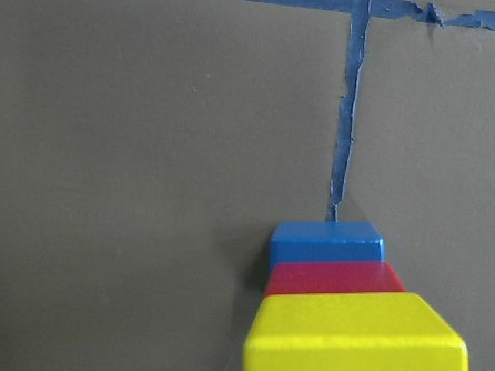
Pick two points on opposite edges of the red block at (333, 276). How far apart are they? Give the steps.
Real size ≈ 4.9 cm
Opposite edges: (269, 279), (397, 275)
Size in pixels = √((397 - 269)² + (279 - 275)²) = 128 px
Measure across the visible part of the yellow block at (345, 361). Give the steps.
Real size ≈ 5.2 cm
Opposite edges: (244, 361), (467, 361)
Size in pixels = 467 - 244 = 223 px
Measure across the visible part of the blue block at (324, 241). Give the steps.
Real size ≈ 4.9 cm
Opposite edges: (270, 246), (382, 237)
Size in pixels = √((382 - 270)² + (246 - 237)²) = 112 px
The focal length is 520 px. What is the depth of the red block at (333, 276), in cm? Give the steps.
Depth = focal length × real size / size in pixels = 520 × 4.9 / 128 = 19.9 cm
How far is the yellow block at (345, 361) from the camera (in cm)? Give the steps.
Depth = focal length × real size / size in pixels = 520 × 5.2 / 223 = 12.1 cm
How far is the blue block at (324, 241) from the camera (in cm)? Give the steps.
Depth = focal length × real size / size in pixels = 520 × 4.9 / 112 = 22.8 cm
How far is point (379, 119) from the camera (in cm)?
27.2
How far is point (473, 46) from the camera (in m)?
0.27
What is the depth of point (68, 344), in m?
0.28
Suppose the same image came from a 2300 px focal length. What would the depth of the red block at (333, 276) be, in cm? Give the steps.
Depth = focal length × real size / size in pixels = 2300 × 4.9 / 128 = 88.0 cm
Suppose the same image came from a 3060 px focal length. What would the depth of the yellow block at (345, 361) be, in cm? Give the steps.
Depth = focal length × real size / size in pixels = 3060 × 5.2 / 223 = 71.4 cm
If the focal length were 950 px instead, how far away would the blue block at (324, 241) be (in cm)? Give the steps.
Depth = focal length × real size / size in pixels = 950 × 4.9 / 112 = 41.6 cm
